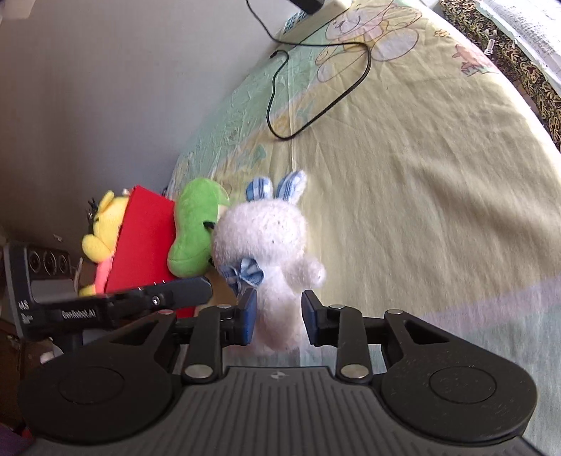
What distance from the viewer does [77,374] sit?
42 millimetres

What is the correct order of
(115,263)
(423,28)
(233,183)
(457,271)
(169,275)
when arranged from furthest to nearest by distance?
(233,183), (169,275), (115,263), (423,28), (457,271)

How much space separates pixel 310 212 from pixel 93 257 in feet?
0.930

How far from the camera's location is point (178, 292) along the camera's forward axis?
0.159 m

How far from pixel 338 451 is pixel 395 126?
0.221m

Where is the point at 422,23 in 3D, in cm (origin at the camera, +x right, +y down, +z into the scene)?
(15.9, -22.8, 19.7)

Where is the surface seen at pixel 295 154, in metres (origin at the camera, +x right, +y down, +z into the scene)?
(0.017, -0.083, 0.294)

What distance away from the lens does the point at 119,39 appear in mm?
444

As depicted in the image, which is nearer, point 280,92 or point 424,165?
point 424,165

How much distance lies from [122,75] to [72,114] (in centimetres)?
27.9

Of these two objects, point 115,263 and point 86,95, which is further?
point 86,95

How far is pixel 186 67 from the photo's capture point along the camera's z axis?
0.554 metres

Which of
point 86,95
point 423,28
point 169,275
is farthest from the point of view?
point 86,95

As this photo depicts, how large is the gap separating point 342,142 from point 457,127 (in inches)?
4.45

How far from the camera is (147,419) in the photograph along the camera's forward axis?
0.037 meters

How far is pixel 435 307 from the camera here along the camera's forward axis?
12.8 cm

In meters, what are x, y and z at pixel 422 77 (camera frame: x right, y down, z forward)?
(0.127, -0.134, 0.184)

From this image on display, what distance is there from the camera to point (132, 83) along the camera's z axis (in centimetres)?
57.1

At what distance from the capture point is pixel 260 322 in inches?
5.24

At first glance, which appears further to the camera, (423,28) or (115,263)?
(115,263)

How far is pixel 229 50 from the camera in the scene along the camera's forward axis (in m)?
0.520

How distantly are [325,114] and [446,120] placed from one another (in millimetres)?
147

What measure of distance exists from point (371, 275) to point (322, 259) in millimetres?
49
